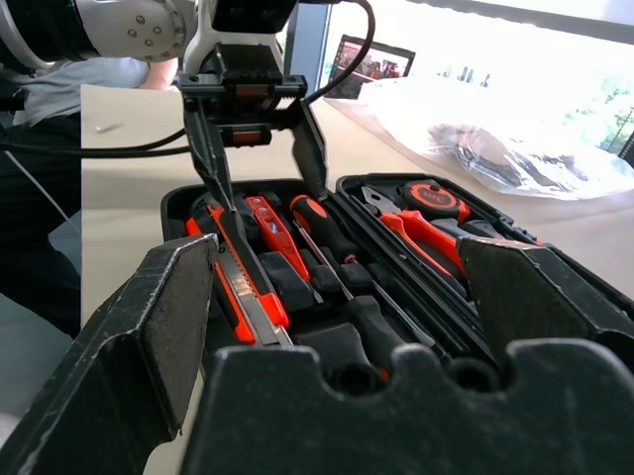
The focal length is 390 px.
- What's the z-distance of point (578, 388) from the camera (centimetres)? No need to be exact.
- about 5 centimetres
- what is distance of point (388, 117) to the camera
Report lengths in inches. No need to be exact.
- about 24 inches
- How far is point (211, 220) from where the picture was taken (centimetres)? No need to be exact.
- about 23 centimetres
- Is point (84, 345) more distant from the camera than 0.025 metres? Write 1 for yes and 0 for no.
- 1
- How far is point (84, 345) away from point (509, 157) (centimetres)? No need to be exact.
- about 52 centimetres
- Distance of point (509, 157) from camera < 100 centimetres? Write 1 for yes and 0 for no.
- 1
